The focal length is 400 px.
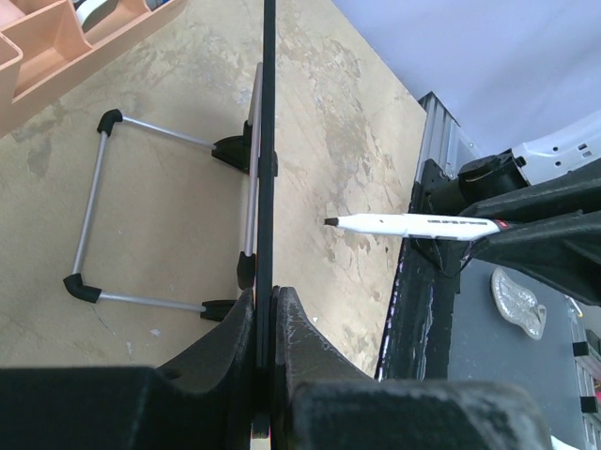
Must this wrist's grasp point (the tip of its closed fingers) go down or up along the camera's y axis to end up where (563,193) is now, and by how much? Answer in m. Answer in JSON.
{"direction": "up", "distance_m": 0.040}

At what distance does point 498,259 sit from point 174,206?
261 millimetres

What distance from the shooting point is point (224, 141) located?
403 millimetres

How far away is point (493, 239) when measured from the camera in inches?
6.71

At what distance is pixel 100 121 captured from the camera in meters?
0.328

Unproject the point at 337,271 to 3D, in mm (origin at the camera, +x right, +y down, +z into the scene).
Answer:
(41, 52, 453)

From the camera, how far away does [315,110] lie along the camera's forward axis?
21.16 inches

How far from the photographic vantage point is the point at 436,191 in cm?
62.2

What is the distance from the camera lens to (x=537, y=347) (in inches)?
27.71

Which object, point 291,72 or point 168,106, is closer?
point 168,106

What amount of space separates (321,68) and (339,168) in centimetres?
16.5

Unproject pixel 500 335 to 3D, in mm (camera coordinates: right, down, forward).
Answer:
(314, 173, 632)

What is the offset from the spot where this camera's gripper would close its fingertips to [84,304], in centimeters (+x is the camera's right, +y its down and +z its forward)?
(-14.0, 2.8, 12.7)

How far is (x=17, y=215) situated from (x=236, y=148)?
7.80 inches

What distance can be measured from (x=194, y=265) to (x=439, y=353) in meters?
0.337

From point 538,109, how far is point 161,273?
76.2cm

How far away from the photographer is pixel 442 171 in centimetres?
70.7

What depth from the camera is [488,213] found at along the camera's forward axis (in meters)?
0.182

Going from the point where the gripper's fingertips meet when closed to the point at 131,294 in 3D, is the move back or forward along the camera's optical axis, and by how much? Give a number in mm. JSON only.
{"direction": "forward", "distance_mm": 150}

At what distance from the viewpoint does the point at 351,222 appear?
0.160 meters

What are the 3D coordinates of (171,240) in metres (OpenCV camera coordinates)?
(-0.108, 0.013, 0.335)

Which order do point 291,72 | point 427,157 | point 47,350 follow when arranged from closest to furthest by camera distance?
point 47,350
point 291,72
point 427,157

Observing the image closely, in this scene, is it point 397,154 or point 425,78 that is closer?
point 397,154

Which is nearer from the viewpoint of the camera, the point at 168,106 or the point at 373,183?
the point at 168,106

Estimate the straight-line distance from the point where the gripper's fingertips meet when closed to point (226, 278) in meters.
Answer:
0.217

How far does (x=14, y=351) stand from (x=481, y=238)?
270 millimetres

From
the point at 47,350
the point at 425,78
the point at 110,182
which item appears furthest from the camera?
the point at 425,78
